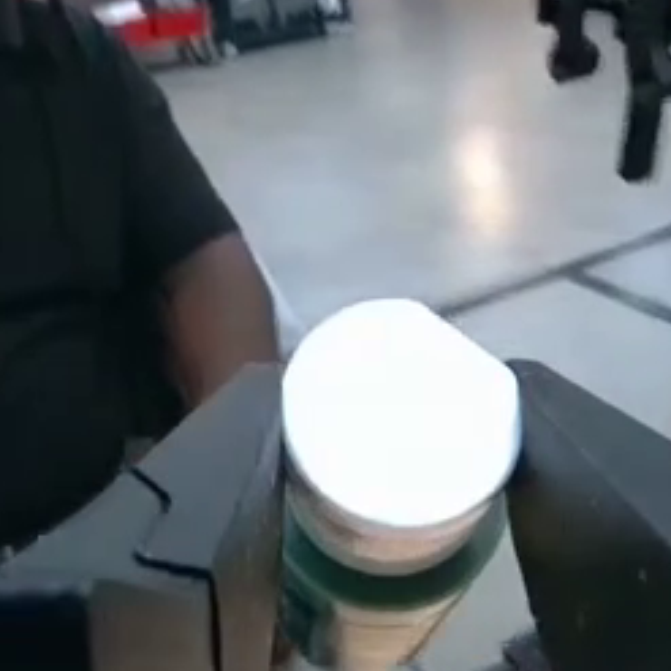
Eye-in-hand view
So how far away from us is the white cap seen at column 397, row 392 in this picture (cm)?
9.8
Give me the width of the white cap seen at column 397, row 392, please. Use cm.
2.6
